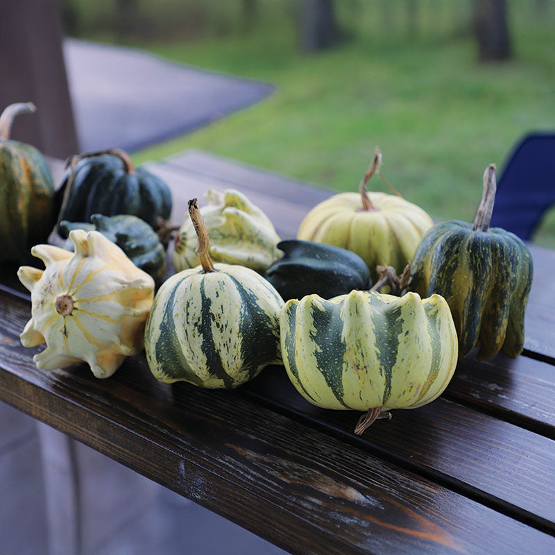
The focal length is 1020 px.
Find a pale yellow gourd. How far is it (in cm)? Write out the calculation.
Position in the image: (87, 304)
Edges: (81, 229), (96, 377)
Size in pixels = √((96 - 81)² + (377 - 229)²) = 149 px
True size ≈ 10.0 cm
Distance from the camera = focal length × true size / size in pixels = 1020 × 10.0 / 149 = 68.5 cm
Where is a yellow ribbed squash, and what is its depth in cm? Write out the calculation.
Position in the image: (213, 322)
Edges: (195, 199), (196, 385)
Size in pixels = √((196 - 195)² + (385 - 199)²) = 186 px
True size ≈ 12.2 cm
Distance from the camera = focal length × true size / size in pixels = 1020 × 12.2 / 186 = 66.9 cm
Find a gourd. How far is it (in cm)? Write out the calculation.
Position in the image: (478, 277)
Edges: (486, 168), (497, 351)
Size in pixels = √((497 - 486)² + (351 - 168)²) = 183 px
True size ≈ 12.7 cm
Distance from the camera = focal length × true size / size in pixels = 1020 × 12.7 / 183 = 70.8 cm
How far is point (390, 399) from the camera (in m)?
0.631
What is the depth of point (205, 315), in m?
0.654
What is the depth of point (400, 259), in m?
0.782
